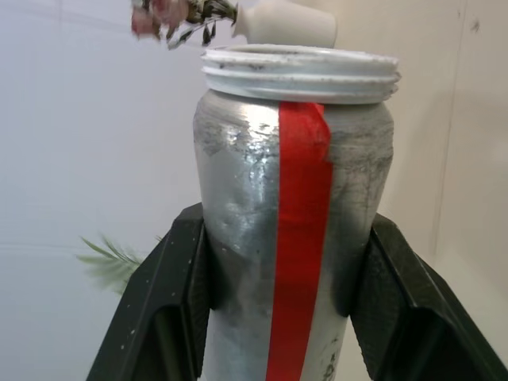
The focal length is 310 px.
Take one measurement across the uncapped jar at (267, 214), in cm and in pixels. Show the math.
Physical size: about 3.7 cm
Edge pixels: (204, 209), (371, 223)
Size in the image = sqrt((371 - 204)^2 + (223 - 209)^2) = 168 px
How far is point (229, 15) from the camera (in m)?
0.375
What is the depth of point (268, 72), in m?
0.058
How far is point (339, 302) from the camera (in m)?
0.074
